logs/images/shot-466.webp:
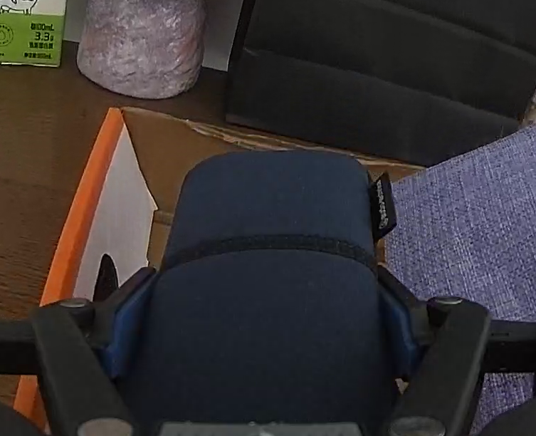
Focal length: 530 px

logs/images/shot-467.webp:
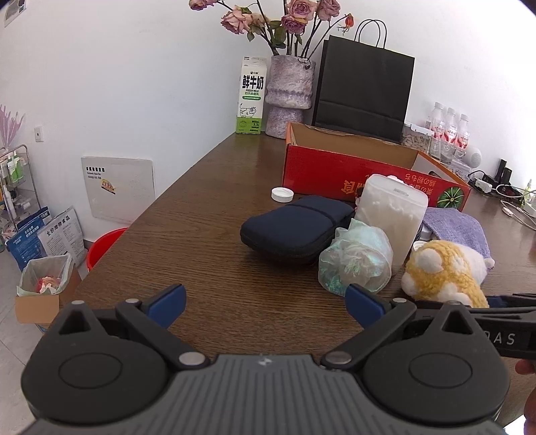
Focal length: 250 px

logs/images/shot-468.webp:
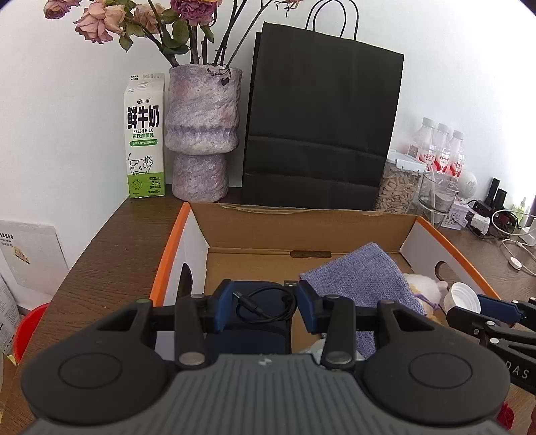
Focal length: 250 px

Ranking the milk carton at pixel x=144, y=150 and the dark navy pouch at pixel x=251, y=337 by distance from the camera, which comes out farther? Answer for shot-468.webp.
That would be the milk carton.
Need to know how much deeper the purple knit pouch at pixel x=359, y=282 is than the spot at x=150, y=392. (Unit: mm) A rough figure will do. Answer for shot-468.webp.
Depth difference is 184 millimetres.
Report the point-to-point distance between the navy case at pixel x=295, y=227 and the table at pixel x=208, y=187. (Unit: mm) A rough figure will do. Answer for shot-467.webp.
185 millimetres or so.
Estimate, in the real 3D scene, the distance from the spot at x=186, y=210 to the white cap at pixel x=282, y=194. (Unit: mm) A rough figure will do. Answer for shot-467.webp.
Somewhere around 129 millimetres.
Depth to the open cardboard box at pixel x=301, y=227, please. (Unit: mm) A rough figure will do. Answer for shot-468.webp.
It's about 314 millimetres away.
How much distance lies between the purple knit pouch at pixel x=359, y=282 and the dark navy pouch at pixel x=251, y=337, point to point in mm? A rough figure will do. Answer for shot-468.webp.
My estimate is 118 millimetres.
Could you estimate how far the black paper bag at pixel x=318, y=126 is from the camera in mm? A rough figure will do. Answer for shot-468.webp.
Depth: 390 millimetres.
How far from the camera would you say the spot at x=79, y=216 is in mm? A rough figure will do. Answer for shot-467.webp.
I'd estimate 1093 millimetres.
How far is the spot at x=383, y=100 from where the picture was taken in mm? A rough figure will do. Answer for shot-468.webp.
Around 358 millimetres.
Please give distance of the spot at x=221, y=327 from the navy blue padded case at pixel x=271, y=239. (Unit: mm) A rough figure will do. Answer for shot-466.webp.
Roughly 26 millimetres.
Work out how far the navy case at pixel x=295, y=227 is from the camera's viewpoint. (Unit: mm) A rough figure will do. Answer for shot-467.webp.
217 millimetres from the camera.
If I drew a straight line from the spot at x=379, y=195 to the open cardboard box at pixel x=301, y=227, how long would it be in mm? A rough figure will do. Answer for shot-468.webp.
It's about 245 millimetres.
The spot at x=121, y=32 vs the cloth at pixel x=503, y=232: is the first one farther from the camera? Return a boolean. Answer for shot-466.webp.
True
